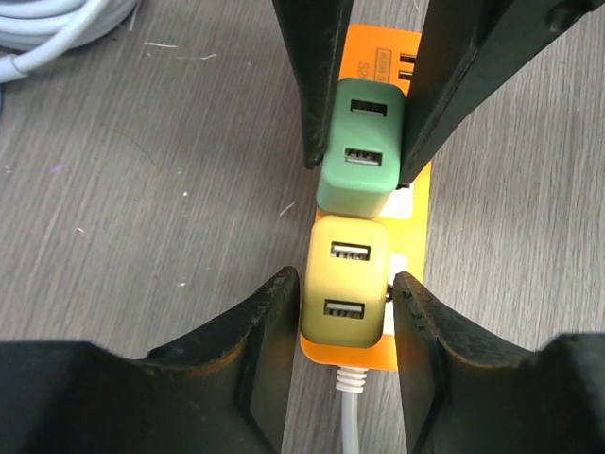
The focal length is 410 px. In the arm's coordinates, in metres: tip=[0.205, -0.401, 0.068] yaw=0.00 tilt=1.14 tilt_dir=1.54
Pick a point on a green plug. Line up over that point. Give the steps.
Green plug: pixel (358, 182)
Where the gripper would land: (344, 278)
Offset right in the picture: about 0.003 m
Offset up in the picture: about 0.028 m
Picture right, in the arm's axes = (cos(yaw), sin(yaw)) = (cos(0.00), sin(0.00)) = (1.000, 0.000)
Picture up, in the arm's axes = (-sin(yaw), cos(yaw)) = (0.000, 1.000)
Move = offset right * picture right + offset up * picture up = 0.003 * (1.000, 0.000) + 0.028 * (0.000, 1.000) = (0.003, 0.028) m
New position = tip + move = (0.205, -0.401) + (0.003, 0.028) = (0.208, -0.373) m
Length of the move = sqrt(0.003^2 + 0.028^2) = 0.028 m
Lined up already (within 0.02 m)? 0.028 >= 0.02, so no
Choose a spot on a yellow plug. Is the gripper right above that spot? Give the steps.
Yellow plug: pixel (347, 254)
Where the gripper would land: (344, 278)
Offset right in the picture: about 0.000 m
Offset up in the picture: about 0.004 m
Picture right, in the arm's axes = (cos(yaw), sin(yaw)) = (cos(0.00), sin(0.00)) = (1.000, 0.000)
Picture up, in the arm's axes = (-sin(yaw), cos(yaw)) = (0.000, 1.000)
Move = offset right * picture right + offset up * picture up = 0.000 * (1.000, 0.000) + 0.004 * (0.000, 1.000) = (0.000, 0.004) m
New position = tip + move = (0.205, -0.401) + (0.000, 0.004) = (0.205, -0.397) m
Length of the move = sqrt(0.000^2 + 0.004^2) = 0.004 m
Lined up (within 0.02 m)? 0.004 < 0.02, so yes
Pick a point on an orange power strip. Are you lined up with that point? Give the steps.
Orange power strip: pixel (380, 49)
Where the gripper would land: (344, 278)
Offset right in the picture: about 0.018 m
Offset up in the picture: about 0.111 m
Picture right, in the arm's axes = (cos(yaw), sin(yaw)) = (cos(0.00), sin(0.00)) = (1.000, 0.000)
Picture up, in the arm's axes = (-sin(yaw), cos(yaw)) = (0.000, 1.000)
Move = offset right * picture right + offset up * picture up = 0.018 * (1.000, 0.000) + 0.111 * (0.000, 1.000) = (0.018, 0.111) m
New position = tip + move = (0.205, -0.401) + (0.018, 0.111) = (0.223, -0.290) m
Length of the move = sqrt(0.018^2 + 0.111^2) = 0.112 m
Lined up (within 0.02 m)? 0.112 >= 0.02, so no
